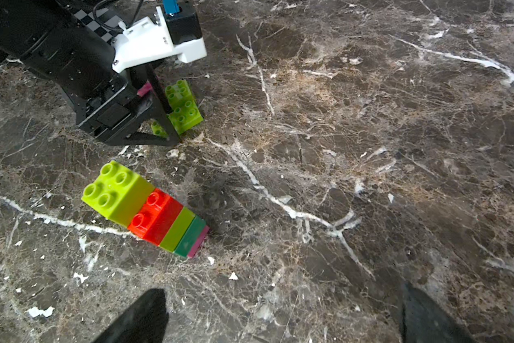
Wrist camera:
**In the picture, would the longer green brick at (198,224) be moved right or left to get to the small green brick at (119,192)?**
left

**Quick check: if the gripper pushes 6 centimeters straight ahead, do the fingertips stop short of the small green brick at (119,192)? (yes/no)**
yes

